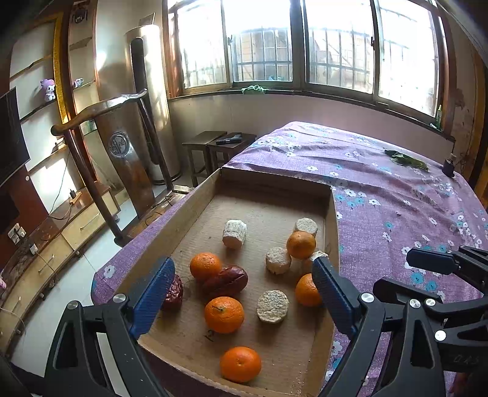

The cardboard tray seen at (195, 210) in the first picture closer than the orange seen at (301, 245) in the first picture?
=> no
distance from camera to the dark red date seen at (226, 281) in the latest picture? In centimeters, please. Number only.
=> 17.3
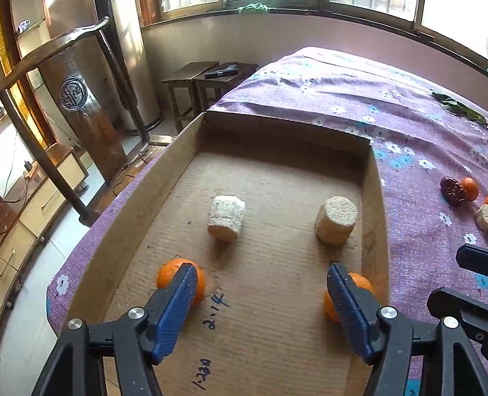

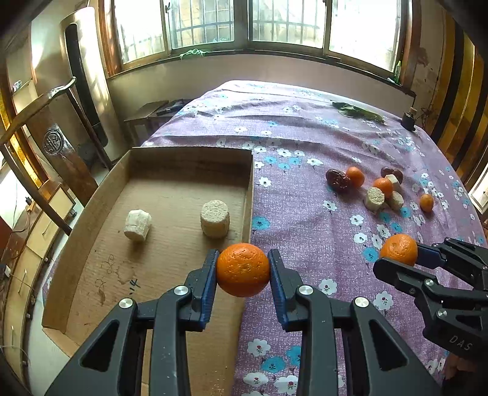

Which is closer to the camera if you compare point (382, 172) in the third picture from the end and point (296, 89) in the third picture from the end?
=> point (382, 172) in the third picture from the end
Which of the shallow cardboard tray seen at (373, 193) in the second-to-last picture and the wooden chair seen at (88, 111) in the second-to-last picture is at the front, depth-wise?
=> shallow cardboard tray
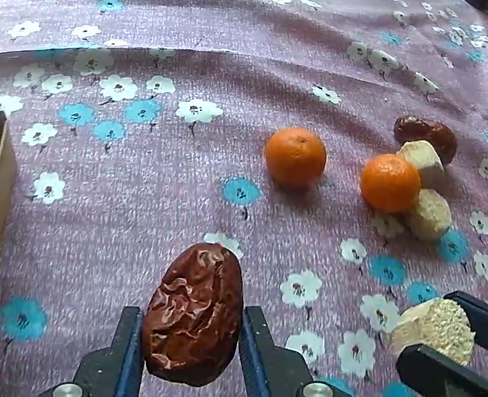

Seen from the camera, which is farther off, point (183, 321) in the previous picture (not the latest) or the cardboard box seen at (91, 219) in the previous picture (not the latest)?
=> cardboard box seen at (91, 219) in the previous picture (not the latest)
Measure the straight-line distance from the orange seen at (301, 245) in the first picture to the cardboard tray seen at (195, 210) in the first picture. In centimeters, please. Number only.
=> 16.7
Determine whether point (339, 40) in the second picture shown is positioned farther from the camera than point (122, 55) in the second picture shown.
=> no
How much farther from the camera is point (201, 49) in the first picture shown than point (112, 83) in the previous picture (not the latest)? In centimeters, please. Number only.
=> 19.1
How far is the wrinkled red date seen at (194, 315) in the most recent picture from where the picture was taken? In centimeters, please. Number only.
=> 10.5
